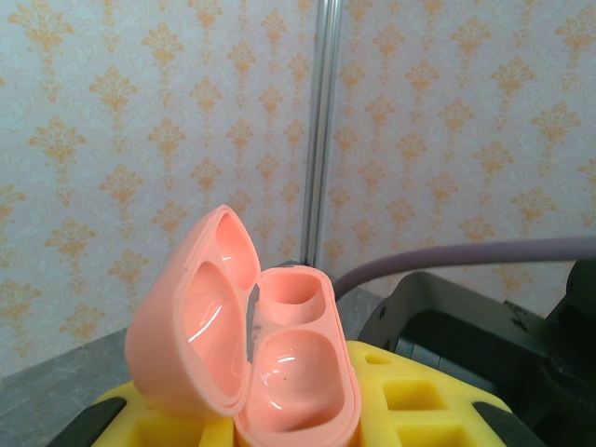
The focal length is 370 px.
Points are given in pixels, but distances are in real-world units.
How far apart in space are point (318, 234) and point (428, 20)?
0.461 metres

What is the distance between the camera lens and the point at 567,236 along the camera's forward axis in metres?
0.541

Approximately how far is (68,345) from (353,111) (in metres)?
0.625

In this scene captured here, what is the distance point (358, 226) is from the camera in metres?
0.777

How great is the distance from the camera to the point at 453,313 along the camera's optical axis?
135mm

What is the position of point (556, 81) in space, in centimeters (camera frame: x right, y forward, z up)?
(37.3, 51.5, 20.3)

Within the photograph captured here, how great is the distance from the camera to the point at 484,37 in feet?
1.836

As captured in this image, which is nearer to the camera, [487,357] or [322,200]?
[487,357]

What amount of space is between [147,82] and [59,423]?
1.390 feet

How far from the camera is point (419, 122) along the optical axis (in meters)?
0.650

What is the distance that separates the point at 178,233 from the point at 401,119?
1.458ft

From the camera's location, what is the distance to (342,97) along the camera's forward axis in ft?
2.427

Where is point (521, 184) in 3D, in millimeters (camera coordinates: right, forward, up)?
(356, 567, 62)

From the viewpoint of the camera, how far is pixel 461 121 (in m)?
0.605

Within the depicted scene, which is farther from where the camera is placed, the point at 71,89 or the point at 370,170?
the point at 370,170

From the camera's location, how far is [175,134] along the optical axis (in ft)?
1.791

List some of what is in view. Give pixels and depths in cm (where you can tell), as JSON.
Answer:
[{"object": "lid", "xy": [191, 321]}, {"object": "open salmon charging case", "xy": [296, 372], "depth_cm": 7.1}]

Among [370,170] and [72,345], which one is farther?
[370,170]
